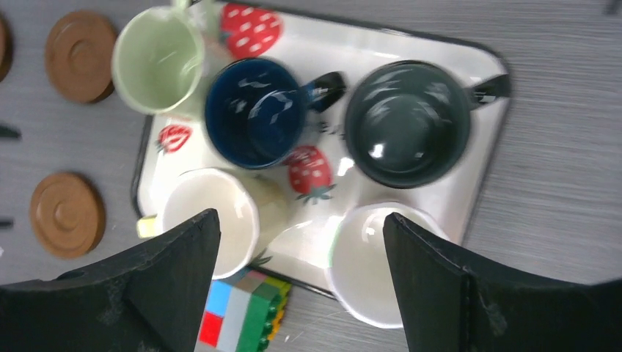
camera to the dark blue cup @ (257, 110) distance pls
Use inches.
12.5 in
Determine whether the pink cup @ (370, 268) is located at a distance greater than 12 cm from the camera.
yes
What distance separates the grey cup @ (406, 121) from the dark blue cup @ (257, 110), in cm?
14.5 cm
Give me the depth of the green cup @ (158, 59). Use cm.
30.4 cm
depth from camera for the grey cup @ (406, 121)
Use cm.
29.5 cm
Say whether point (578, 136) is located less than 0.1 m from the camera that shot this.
no
